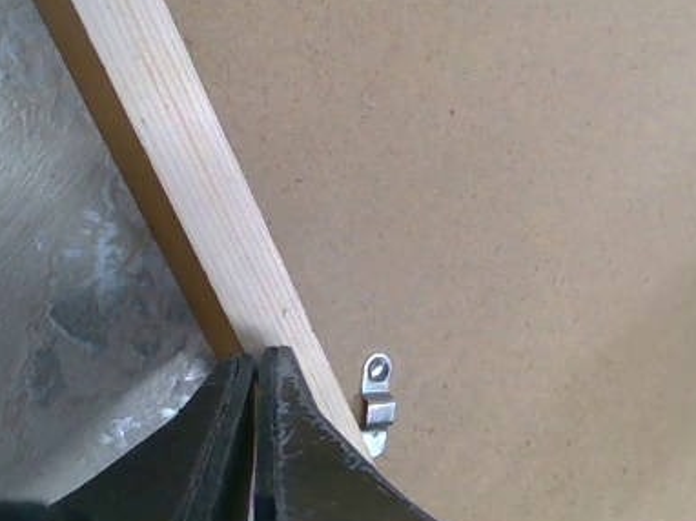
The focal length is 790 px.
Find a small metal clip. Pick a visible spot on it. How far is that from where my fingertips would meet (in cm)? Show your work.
Where the fingertips would meet: at (258, 368), depth ≈ 14.8 cm
Small metal clip: at (376, 368), depth ≈ 17.6 cm
Ahead = object depth - fingertip depth = 17.6 - 14.8 = 2.8 cm
Right of the fingertips ≈ 2.5 cm
Down from the fingertips ≈ 0.5 cm
Distance = √(ahead² + right² + down²) = √(2.8² + 2.5² + 0.5²) = 3.8 cm
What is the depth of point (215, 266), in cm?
14.7
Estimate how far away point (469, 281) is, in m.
0.187
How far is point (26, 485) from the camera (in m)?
0.149
